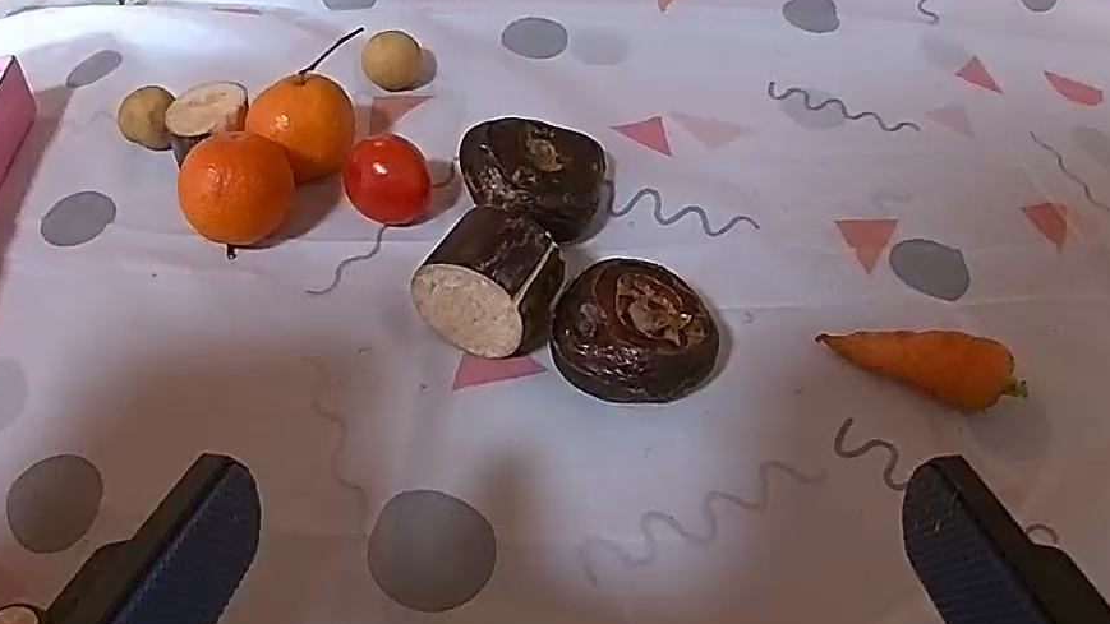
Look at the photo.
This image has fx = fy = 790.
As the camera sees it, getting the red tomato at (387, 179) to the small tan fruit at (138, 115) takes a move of 4.3 inches left, 1.1 inches up and 0.9 inches forward.
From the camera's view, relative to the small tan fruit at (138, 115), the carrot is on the right.
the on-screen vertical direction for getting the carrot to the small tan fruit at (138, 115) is up
